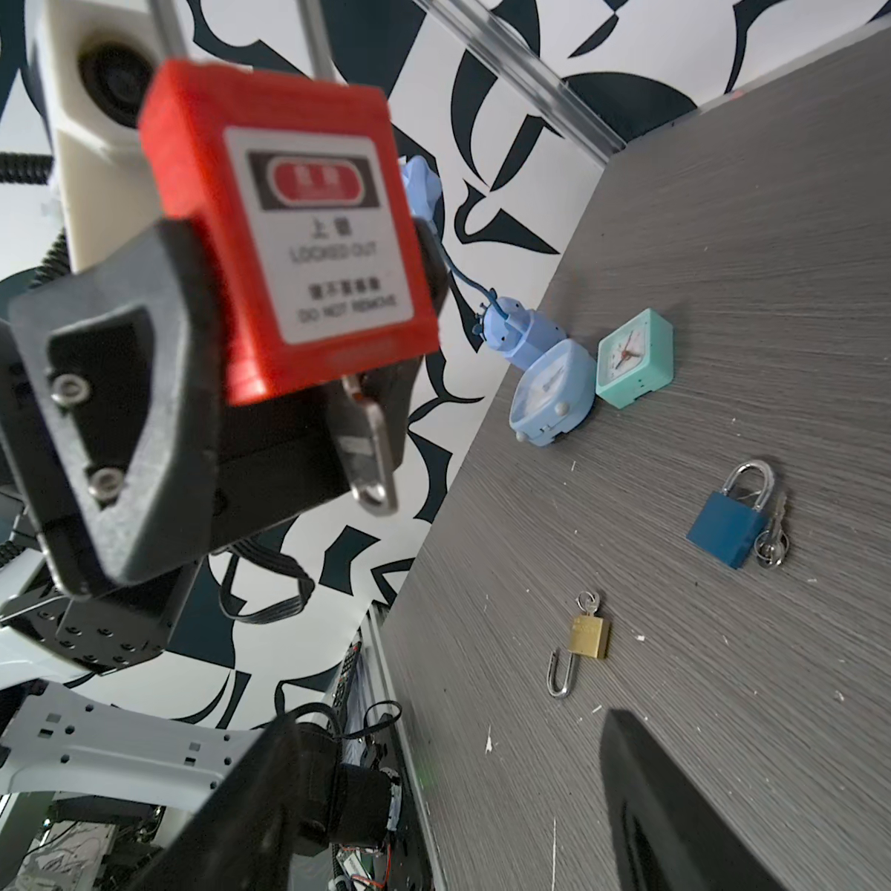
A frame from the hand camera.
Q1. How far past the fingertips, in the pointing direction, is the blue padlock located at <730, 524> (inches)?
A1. Approximately 7.5 inches.

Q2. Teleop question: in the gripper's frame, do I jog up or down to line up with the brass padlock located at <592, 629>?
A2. Move the gripper down.

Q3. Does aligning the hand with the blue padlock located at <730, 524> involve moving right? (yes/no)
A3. Yes.

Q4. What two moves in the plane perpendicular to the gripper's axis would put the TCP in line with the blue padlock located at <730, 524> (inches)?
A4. Shift 6.8 inches right and 3.5 inches down.

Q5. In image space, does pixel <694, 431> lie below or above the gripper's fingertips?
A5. In the camera image, pixel <694, 431> is above the gripper's fingertips.

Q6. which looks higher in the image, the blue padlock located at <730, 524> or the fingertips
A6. The blue padlock located at <730, 524> is higher in the image.

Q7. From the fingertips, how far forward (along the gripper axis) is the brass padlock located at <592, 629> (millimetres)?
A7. 214 millimetres from the fingertips.

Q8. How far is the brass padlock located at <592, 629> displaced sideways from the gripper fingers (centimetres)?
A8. Best guess: 10.6 centimetres right.

